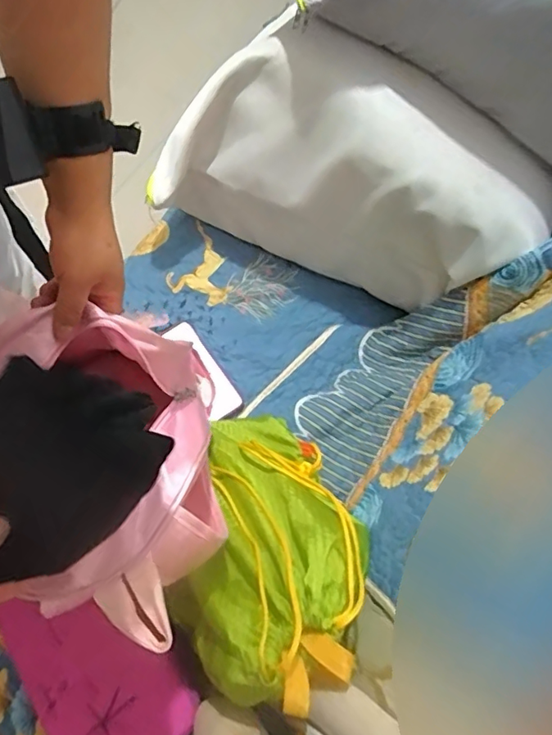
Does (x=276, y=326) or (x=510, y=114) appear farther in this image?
(x=276, y=326)

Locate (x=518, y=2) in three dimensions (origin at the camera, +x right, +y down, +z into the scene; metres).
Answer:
(0.242, -0.368, 0.529)

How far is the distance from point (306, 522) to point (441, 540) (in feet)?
0.449

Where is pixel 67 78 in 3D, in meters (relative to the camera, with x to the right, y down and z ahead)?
(-0.150, -0.209, 0.353)

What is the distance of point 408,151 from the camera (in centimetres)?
67.3

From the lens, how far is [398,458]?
710 millimetres

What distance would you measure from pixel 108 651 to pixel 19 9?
610 mm

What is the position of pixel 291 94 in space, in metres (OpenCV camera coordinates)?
(0.020, -0.375, 0.702)

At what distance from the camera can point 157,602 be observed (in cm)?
43.0

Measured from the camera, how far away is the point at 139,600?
0.427m

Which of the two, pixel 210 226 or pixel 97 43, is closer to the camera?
pixel 97 43

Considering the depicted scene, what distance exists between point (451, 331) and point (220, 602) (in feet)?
1.513

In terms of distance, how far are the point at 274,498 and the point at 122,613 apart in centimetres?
22.6

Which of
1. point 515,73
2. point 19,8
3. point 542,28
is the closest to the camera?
point 19,8

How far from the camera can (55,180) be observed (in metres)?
0.375

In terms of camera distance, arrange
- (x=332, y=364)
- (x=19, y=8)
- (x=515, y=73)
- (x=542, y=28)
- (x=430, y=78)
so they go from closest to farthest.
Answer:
1. (x=19, y=8)
2. (x=542, y=28)
3. (x=515, y=73)
4. (x=430, y=78)
5. (x=332, y=364)

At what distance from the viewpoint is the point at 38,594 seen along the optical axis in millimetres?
406

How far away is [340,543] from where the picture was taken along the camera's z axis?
1.861 ft

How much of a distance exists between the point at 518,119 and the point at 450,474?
0.425m

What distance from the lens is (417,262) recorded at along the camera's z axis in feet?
2.455

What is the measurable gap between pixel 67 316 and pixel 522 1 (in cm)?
53.5

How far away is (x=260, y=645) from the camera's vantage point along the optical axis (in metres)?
0.480

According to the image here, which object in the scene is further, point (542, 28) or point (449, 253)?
point (449, 253)
